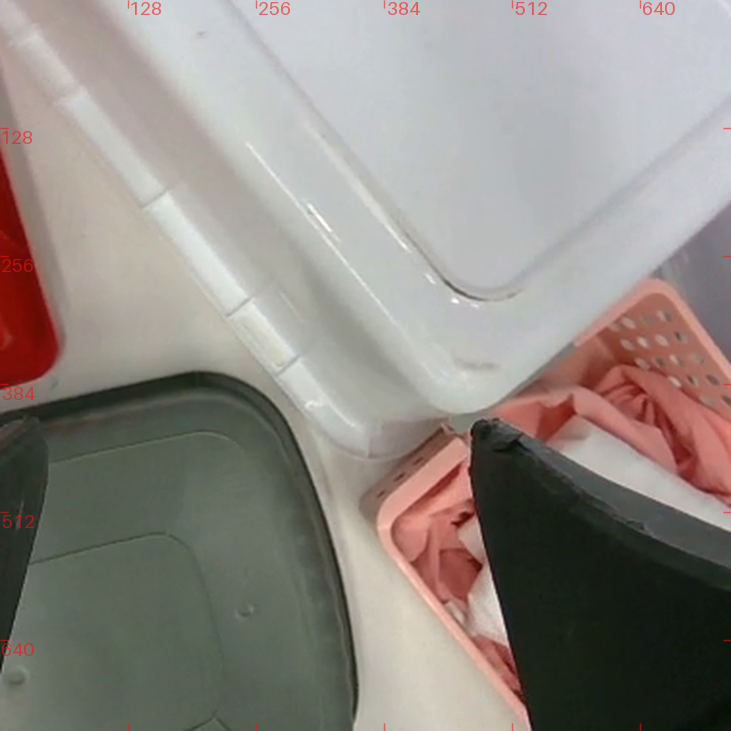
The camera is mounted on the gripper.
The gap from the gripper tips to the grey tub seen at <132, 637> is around 26.9 centimetres.
